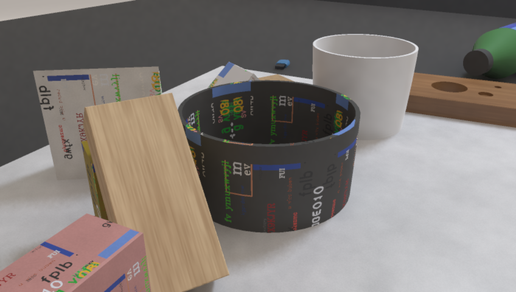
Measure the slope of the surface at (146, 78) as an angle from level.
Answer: 90 deg.
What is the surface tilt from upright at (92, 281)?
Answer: 0 deg.
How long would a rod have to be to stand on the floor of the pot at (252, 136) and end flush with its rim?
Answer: 5.9 cm.
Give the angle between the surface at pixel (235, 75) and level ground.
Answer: 42 deg.
